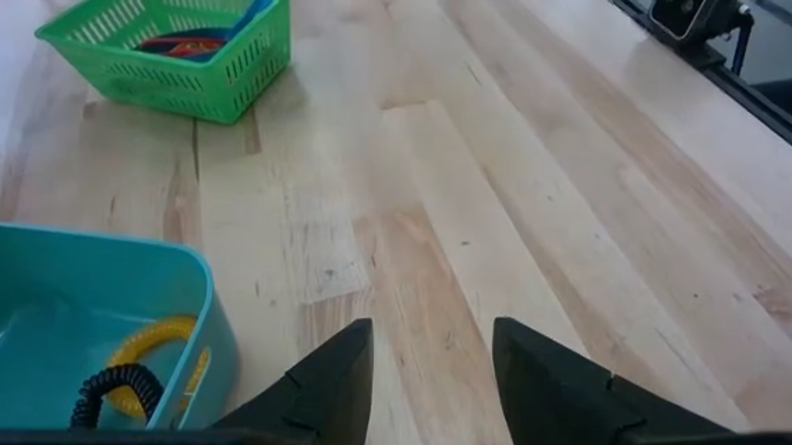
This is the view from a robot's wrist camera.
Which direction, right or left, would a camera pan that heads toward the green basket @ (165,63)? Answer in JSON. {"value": "left"}
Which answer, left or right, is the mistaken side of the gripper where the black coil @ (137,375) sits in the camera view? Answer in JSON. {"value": "right"}
